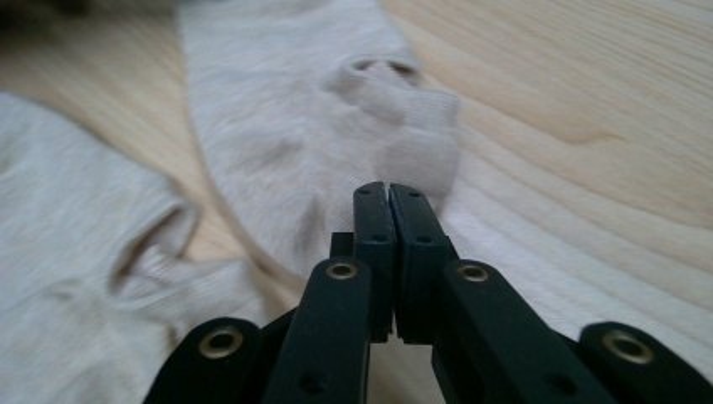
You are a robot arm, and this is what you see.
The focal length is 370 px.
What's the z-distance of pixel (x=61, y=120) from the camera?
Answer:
Pixel (x=61, y=120) sits about 0.14m away.
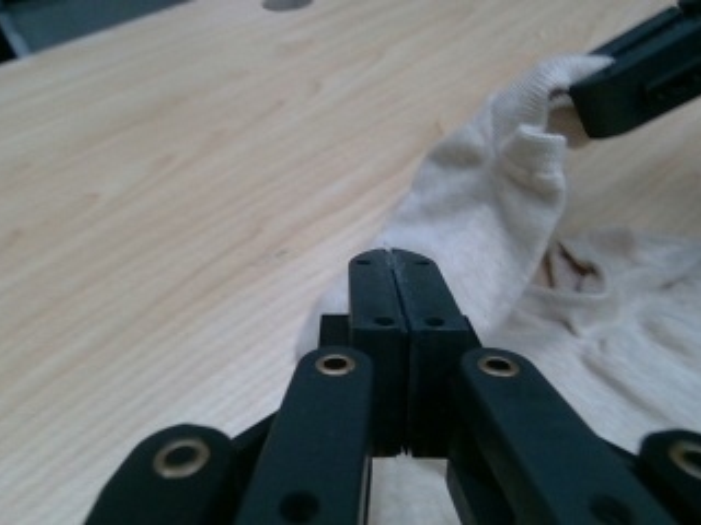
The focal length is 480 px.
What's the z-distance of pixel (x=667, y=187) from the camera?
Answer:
Pixel (x=667, y=187) sits about 0.24m away.
